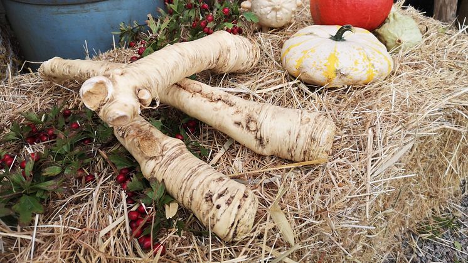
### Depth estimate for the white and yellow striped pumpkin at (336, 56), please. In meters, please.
0.739 meters

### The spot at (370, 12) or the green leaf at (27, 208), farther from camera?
the spot at (370, 12)

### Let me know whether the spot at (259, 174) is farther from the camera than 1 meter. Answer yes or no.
no

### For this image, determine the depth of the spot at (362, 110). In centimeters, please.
73.0 centimeters

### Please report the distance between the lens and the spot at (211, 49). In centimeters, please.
72.9 centimeters

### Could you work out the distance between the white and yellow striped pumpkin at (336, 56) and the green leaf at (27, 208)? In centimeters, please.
50.5 centimeters

